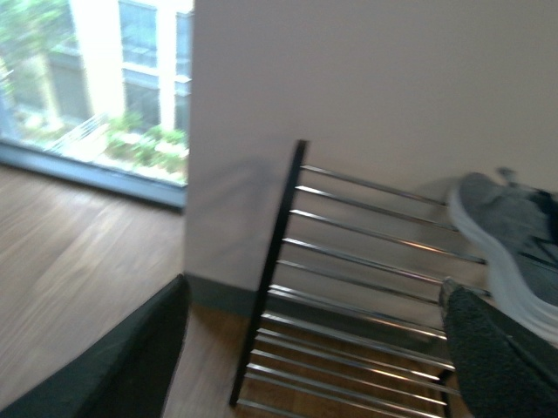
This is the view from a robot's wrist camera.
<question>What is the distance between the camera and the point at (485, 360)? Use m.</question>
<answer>About 0.078 meters.</answer>
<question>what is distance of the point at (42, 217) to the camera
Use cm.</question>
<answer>About 101.5 centimeters.</answer>
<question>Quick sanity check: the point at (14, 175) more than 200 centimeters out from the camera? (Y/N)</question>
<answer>N.</answer>
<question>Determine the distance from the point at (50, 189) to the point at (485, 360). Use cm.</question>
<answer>About 131.1 centimeters.</answer>
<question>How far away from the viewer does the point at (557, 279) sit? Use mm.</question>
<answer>About 351 millimeters.</answer>
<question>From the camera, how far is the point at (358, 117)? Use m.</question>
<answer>About 0.498 meters.</answer>
